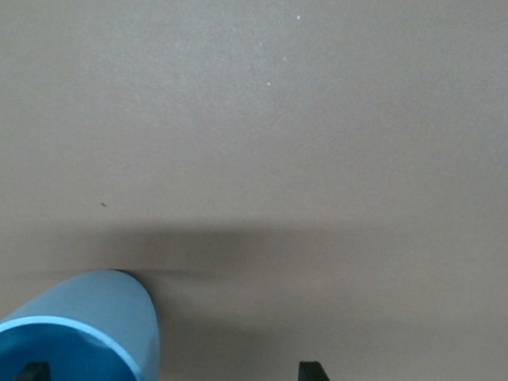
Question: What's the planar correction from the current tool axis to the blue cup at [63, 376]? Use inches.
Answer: For the TCP to aim directly at the blue cup at [63, 376], the required in-plane correction is 2.3 in left and 1.0 in down.

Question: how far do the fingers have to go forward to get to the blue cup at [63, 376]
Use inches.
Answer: The approach depth from the fingertips to the blue cup at [63, 376] is about 1.7 in.

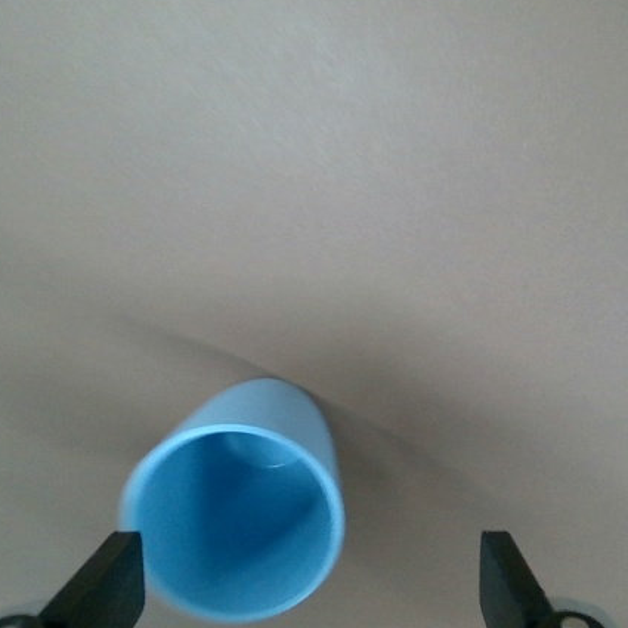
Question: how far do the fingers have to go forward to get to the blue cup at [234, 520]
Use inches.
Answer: The approach depth from the fingertips to the blue cup at [234, 520] is about 3.5 in.

